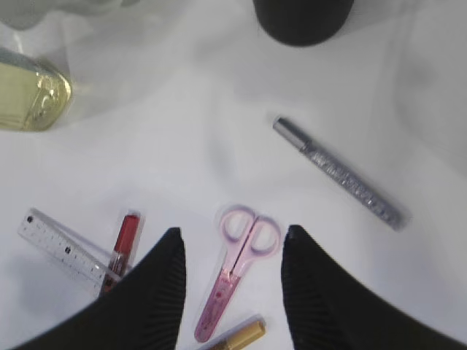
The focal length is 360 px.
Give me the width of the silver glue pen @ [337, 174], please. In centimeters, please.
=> 1.6 centimeters wide.
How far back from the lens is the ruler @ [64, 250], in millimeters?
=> It's about 331 millimeters away.
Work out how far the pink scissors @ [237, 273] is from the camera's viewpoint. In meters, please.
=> Its depth is about 0.309 meters.
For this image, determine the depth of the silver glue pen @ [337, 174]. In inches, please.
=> The depth is 11.4 inches.
